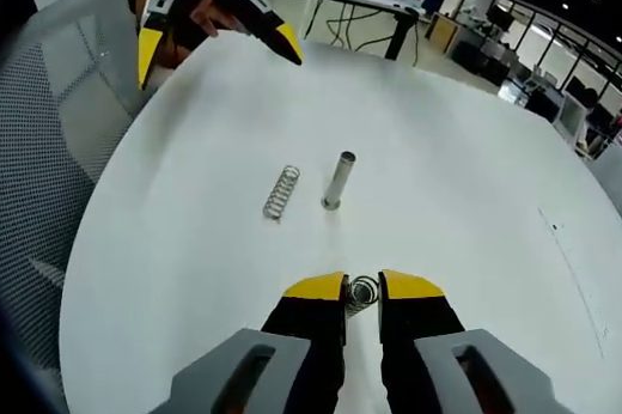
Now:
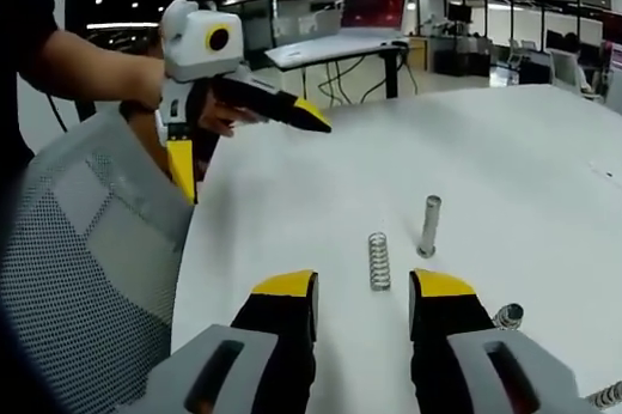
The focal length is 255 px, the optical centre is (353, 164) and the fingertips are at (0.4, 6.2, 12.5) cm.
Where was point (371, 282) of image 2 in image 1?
[265, 207]
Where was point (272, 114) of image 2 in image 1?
[254, 29]
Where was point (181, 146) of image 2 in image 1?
[151, 35]
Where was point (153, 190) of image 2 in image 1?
[128, 69]
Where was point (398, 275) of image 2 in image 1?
[292, 213]
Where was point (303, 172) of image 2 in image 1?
[264, 92]
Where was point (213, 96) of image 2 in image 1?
out of view
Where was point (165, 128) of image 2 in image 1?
[147, 15]
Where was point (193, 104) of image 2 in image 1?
out of view
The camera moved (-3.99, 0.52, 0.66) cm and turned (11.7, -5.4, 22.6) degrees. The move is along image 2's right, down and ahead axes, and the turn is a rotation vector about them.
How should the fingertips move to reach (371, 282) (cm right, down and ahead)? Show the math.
Match in image 1: (265, 207)
Lens distortion: too large to triangulate
Depth: about 18.2 cm
Right of the camera: about 1.4 cm
Down from the camera: about 9.1 cm
From the fingertips = (right, down, depth) - fingertips = (1.4, 9.1, 18.2) - (0.4, 6.2, 12.5) = (1.0, 2.9, 5.7) cm
If I closed now, would that point be between the fingertips? no
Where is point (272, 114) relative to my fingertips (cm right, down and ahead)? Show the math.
Match in image 1: (254, 29)
Lens distortion: too large to triangulate
Depth: about 25.4 cm
Right of the camera: about -8.5 cm
Down from the camera: about -5.2 cm
From the fingertips = (right, down, depth) - fingertips = (-8.5, -5.2, 25.4) - (0.4, 6.2, 12.5) = (-8.9, -11.4, 12.9) cm
If I closed now, would that point be between the fingertips? no
